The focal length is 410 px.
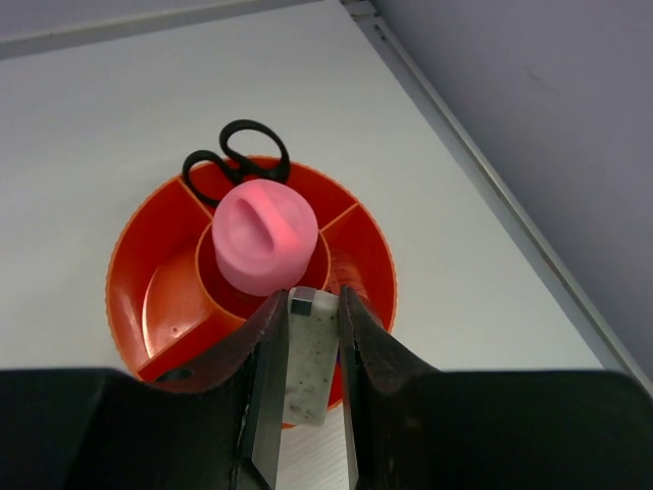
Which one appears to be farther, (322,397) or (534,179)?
(534,179)

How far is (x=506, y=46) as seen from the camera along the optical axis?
0.38 metres

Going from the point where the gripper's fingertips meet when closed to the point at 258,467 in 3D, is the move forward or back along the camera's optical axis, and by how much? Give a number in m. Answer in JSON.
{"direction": "back", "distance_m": 0.061}

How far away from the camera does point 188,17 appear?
40.5cm

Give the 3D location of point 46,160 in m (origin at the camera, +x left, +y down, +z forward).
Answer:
(0.216, -0.067, 0.306)

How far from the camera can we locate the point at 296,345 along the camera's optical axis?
152mm

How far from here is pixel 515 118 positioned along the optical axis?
0.40 m

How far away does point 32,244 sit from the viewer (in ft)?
0.92

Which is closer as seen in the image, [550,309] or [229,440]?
[229,440]

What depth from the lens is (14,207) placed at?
28.7 centimetres

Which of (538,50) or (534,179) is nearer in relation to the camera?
(538,50)

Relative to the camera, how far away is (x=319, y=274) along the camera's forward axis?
19.1cm

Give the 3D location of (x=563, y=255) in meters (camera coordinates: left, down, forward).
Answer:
(-0.238, 0.008, 0.405)

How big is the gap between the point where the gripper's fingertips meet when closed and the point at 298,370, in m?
0.03

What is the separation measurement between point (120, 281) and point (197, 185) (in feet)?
0.21

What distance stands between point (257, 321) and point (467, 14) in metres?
0.42

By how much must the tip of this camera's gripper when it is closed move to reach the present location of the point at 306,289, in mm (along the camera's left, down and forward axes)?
(3, -4, 4)

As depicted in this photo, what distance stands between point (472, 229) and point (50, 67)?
1.291ft

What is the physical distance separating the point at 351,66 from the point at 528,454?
0.44 meters

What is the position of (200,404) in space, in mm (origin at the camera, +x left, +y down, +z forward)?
(16, 20, 51)

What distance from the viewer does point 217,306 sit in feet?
0.57

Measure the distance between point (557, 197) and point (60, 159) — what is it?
17.33 inches

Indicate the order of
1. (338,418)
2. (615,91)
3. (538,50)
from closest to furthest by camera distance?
(338,418) < (615,91) < (538,50)

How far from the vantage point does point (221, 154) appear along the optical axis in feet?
1.12

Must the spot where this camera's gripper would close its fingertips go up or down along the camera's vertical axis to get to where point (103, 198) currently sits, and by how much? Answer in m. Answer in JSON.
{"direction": "up", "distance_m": 0.057}

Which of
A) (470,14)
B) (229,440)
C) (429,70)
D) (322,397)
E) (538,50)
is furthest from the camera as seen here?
(429,70)
